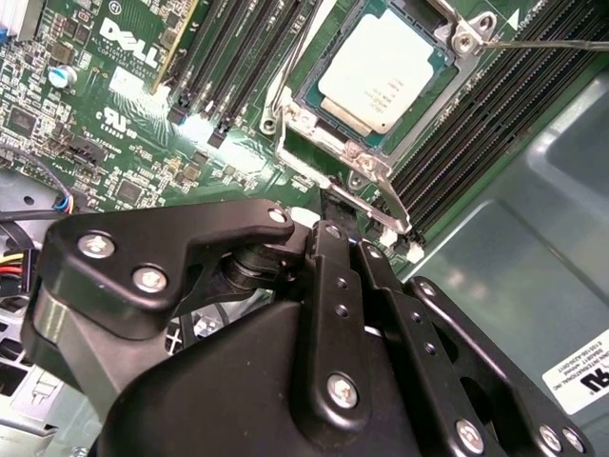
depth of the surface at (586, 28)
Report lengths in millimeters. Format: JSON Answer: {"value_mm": 169}
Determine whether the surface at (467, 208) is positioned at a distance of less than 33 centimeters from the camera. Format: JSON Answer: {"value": true}
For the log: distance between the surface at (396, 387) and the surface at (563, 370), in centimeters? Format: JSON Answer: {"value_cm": 9.3}
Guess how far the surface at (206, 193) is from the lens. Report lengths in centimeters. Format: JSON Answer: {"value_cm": 20.8}
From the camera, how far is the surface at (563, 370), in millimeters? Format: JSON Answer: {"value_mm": 134}
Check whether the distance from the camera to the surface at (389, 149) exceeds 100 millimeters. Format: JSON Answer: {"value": true}
